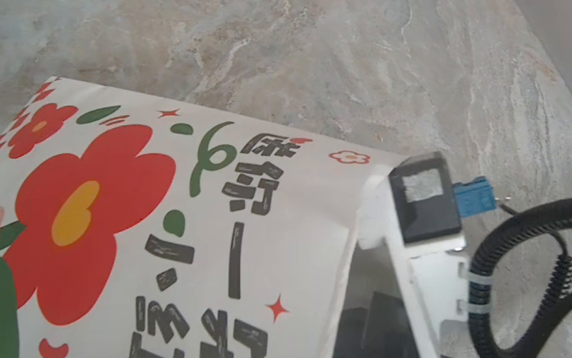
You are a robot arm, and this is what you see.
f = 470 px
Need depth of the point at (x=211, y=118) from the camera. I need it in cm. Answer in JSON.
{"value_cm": 23.5}
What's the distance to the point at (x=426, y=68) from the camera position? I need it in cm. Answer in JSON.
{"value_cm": 57.3}
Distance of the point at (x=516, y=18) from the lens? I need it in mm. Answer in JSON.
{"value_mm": 664}
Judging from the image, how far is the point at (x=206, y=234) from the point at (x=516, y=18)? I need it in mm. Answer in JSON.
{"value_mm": 649}
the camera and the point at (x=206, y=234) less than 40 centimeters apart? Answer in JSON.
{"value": true}
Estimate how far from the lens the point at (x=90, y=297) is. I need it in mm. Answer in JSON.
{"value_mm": 200}
